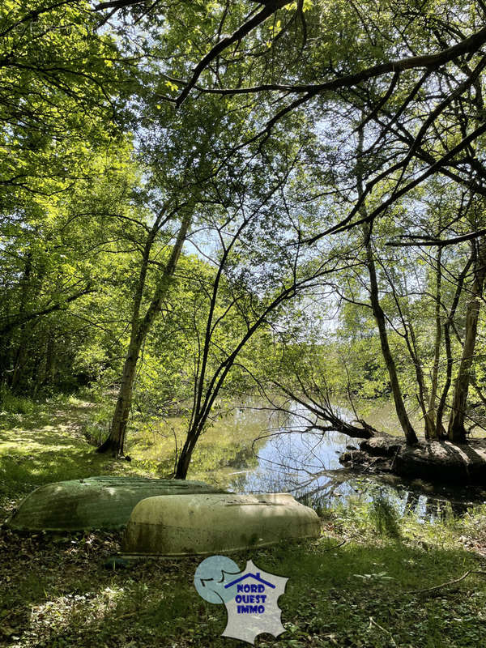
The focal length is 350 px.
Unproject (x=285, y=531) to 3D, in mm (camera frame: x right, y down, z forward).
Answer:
(567, 2768, 4676)

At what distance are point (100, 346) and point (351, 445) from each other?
10.9 metres

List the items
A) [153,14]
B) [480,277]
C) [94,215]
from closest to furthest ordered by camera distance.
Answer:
1. [153,14]
2. [480,277]
3. [94,215]

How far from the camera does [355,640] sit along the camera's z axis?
8.30 feet

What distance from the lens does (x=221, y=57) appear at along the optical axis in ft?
13.7

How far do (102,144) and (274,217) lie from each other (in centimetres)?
341

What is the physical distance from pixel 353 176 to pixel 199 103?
8.32 ft

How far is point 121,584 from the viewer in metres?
3.26

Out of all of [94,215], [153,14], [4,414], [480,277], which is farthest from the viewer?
[4,414]

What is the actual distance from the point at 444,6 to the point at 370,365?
9154mm

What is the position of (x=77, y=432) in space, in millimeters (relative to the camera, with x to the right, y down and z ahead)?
(-5394, 3522, 11430)

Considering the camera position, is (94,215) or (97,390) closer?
(94,215)

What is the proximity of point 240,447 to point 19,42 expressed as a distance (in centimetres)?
1215

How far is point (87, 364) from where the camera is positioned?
13.2m

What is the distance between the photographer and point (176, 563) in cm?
380

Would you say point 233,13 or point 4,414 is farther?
point 4,414

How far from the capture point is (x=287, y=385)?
10.7 meters

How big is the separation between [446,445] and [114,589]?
30.5 feet

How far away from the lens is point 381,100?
3641 millimetres

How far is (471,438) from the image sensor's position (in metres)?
10.4

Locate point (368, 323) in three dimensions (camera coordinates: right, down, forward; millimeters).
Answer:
(4051, -13, 11289)

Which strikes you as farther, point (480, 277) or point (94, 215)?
point (94, 215)

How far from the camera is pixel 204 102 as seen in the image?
5.29 metres
